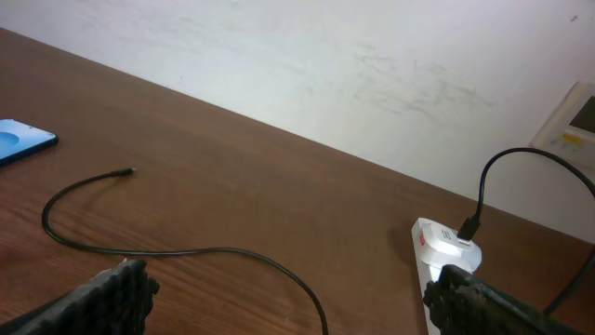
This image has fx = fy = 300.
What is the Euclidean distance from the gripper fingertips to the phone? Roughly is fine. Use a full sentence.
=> The separation between the fingertips and the phone measures 43 cm.
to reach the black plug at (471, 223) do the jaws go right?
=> yes
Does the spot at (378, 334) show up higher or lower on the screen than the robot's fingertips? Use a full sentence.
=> The spot at (378, 334) is lower in the camera image.
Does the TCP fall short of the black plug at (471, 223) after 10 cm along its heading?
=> yes
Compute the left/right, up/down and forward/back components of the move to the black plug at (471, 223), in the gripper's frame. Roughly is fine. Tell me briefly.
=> Move 21 cm right, 14 cm down and 22 cm forward.
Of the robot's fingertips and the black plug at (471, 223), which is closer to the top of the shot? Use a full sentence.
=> The black plug at (471, 223) is closer to the top edge than the robot's fingertips.
